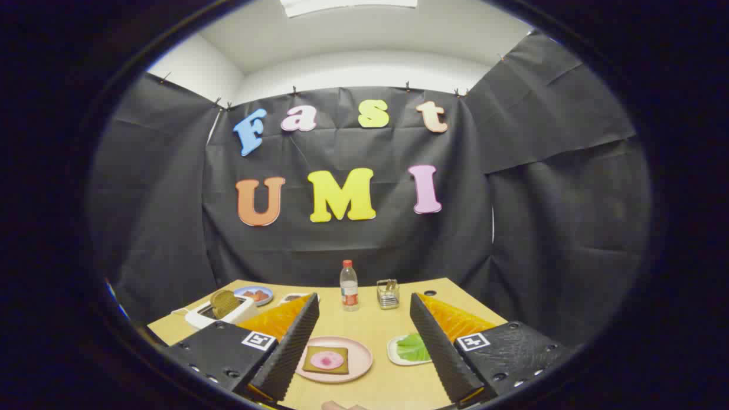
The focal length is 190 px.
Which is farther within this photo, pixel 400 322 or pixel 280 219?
pixel 280 219

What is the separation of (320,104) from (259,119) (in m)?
0.450

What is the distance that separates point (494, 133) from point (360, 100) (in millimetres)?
911

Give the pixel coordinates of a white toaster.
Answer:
(216, 314)

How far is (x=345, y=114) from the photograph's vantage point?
1.084m

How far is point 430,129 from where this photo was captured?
1.089 m

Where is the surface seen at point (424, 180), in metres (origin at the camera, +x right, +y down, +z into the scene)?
(0.345, -0.162, 1.053)

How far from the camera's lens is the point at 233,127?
1032mm

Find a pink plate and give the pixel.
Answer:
(358, 364)

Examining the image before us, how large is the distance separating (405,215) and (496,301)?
35.07 inches

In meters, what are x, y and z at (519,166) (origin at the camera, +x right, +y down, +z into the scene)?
(0.842, -0.253, 0.756)

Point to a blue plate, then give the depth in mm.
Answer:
[255,295], 644 mm

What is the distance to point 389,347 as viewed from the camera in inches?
14.35

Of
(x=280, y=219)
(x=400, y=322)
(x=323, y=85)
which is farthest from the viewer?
(x=323, y=85)

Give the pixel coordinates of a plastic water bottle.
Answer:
(349, 285)

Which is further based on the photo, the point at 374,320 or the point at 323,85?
the point at 323,85

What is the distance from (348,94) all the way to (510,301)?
1834mm

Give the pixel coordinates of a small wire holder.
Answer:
(388, 294)

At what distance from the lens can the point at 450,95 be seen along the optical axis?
1.132 meters

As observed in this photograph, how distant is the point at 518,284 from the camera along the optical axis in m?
0.687

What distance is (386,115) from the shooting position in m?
1.099

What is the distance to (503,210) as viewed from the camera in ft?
2.952

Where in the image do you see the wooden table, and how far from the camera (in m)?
(379,325), 0.495 m
